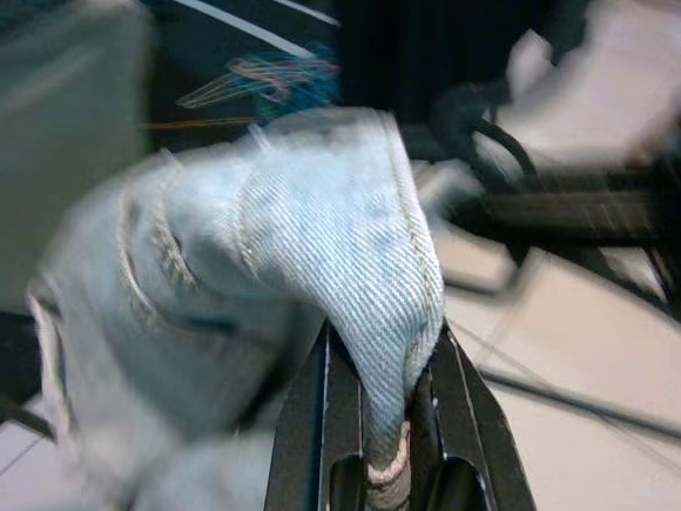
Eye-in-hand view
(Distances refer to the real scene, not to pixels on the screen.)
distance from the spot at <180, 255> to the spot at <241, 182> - 1.3 inches
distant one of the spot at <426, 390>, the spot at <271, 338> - the spot at <271, 338>
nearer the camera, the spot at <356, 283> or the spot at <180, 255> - the spot at <356, 283>
